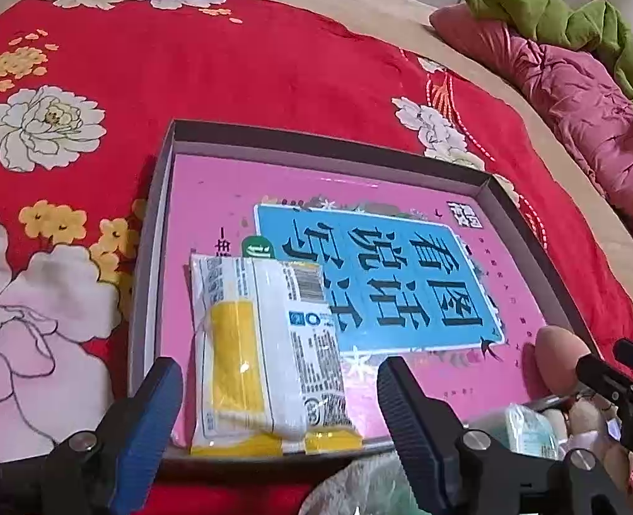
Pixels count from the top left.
**Question:** Compute the norm of the vector from the point at x=340, y=75 to the point at x=557, y=74. Give it in cm.
**Answer:** About 72.4 centimeters.

**Question:** Report the point-to-point distance between the point at x=466, y=312 and the point at x=154, y=247. Give it in cm.
**Answer:** About 20.4 centimeters.

**Question:** Please tell me the depth of the point at x=98, y=327 as seen from the camera. Give it in cm.
**Answer:** About 16.0 centimeters.

